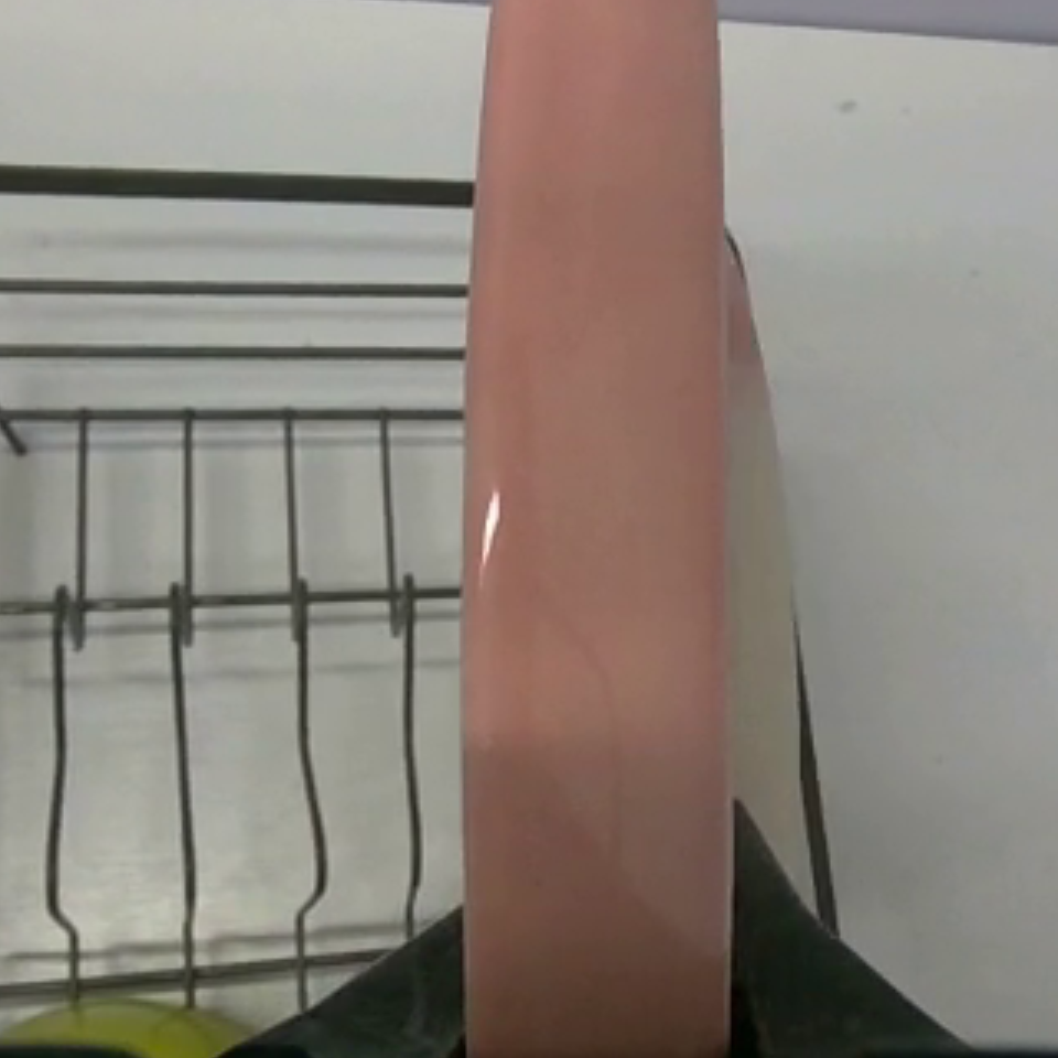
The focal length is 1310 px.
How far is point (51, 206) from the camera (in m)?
0.44
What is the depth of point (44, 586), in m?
0.40
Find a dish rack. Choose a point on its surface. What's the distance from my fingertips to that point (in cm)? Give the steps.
Where the fingertips would meet: at (651, 829), depth ≈ 14.9 cm
Dish rack: at (117, 738), depth ≈ 39.6 cm
Forward = object depth - fingertip depth = 39.6 - 14.9 = 24.7 cm
Right of the fingertips ≈ -17.2 cm
Down from the fingertips ≈ 0.3 cm
Distance = sqrt(forward^2 + right^2 + down^2) = sqrt(24.7^2 + (-17.2)^2 + 0.3^2) = 30.1 cm
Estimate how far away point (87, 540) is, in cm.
41.0
